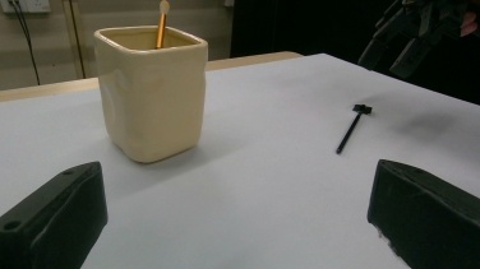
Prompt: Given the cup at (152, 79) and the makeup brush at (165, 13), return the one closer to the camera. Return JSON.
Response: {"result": "cup"}

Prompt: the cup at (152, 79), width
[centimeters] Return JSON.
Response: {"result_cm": 9.7}

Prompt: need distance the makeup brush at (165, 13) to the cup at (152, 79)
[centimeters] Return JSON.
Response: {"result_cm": 10.1}

